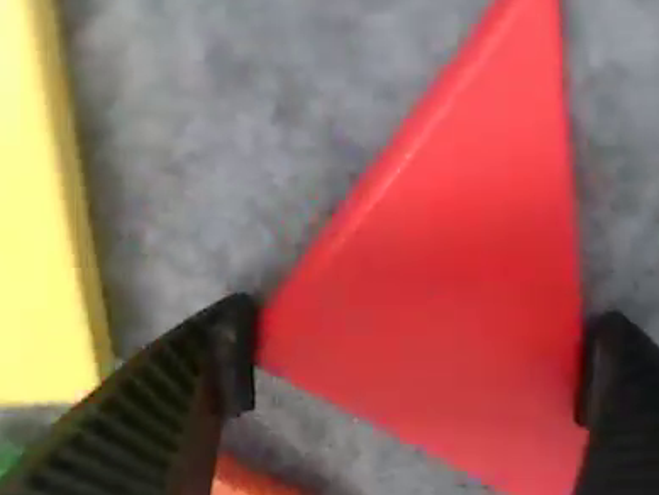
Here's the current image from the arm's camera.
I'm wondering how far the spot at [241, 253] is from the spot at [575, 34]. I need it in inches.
2 inches
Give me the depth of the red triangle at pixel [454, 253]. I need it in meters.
0.11 meters
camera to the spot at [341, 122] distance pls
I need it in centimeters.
11 centimeters
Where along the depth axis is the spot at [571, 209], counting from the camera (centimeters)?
11 centimeters
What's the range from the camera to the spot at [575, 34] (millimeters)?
100 millimeters
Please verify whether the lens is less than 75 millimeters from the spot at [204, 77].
no
